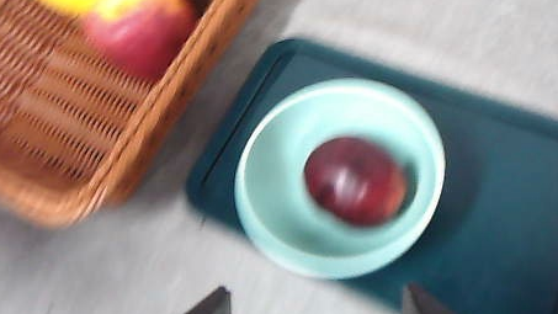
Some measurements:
For the basket at 59,134 and the dark tray at 510,249, the object closer to the fingertips of the gripper is the dark tray.
Relative to the dark tray at 510,249, the plum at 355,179 is on the left in the image.
Increasing the gripper's distance from the bowl at 283,221 requires a lateral move to the right.
The way the dark tray at 510,249 must go, vertically in the frame, to land at the plum is up.
For the basket at 59,134 versus the bowl at 283,221 in the camera frame, the vertical direction is up.
